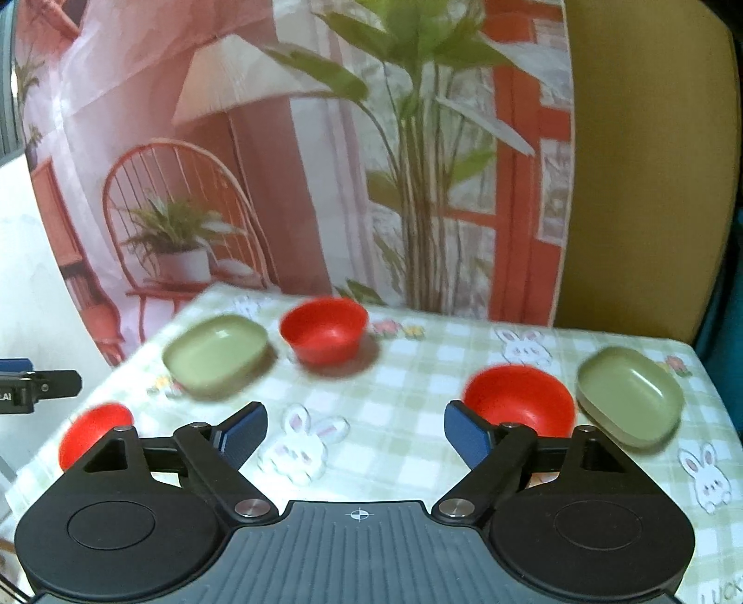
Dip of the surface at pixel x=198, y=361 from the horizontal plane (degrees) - 3°
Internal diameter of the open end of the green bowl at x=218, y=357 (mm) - 145 mm
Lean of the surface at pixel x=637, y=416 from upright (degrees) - 89°
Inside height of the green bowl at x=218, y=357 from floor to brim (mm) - 24 mm
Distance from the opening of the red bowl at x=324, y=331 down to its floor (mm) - 47 mm
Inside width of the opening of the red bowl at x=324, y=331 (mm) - 107 mm
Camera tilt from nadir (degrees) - 59°
